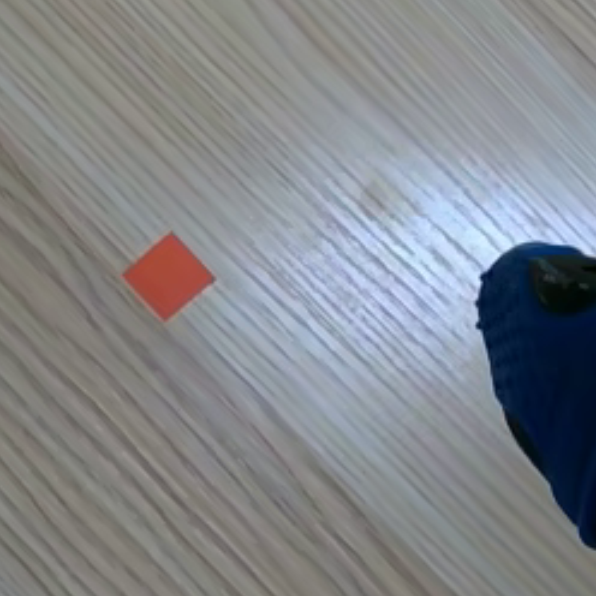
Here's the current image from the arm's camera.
(1) Please work out how wide the small orange-red square located at (x=167, y=277) is. Answer in mm. A rough figure will do.
Solution: roughly 20mm
(2) How far back from the lens is the small orange-red square located at (x=167, y=277)? Answer in mm. A rough figure will do.
Solution: It's roughly 276mm from the lens.
